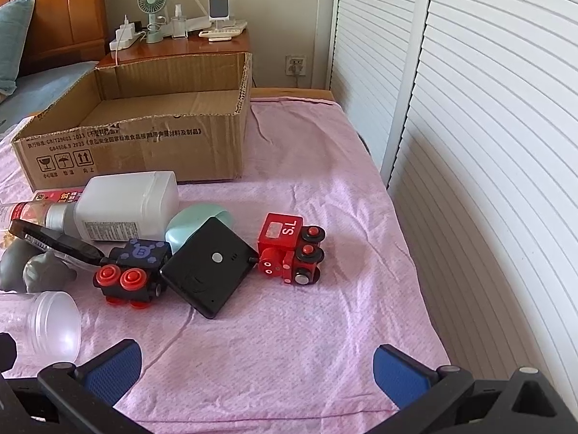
Operator: Give your best guess for how wide the red toy train at 290,251 is. [centimeters]
Robot: I'd say 5.0 cm.
Operator: How far does the cardboard box lie from the point of view of this shot, in centimeters?
Robot: 30.7 cm, roughly.
Operator: If I'm looking through this camera, how far away is the wooden nightstand, in centimeters?
Robot: That's 98.2 cm.
